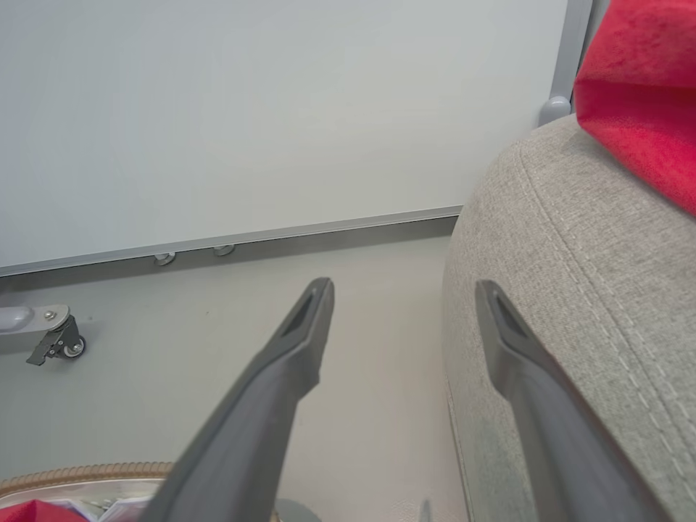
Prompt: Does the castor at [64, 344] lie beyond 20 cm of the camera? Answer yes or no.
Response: yes

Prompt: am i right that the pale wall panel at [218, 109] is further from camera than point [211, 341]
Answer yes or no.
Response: no

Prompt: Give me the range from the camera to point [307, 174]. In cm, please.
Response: 52.3

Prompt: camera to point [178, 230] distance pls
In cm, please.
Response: 59.8

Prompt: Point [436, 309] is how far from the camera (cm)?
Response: 51.7

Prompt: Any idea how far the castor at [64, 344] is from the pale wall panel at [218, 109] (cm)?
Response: 41.6

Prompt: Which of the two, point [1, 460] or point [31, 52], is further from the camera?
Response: point [1, 460]

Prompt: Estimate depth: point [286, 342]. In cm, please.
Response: 8.5

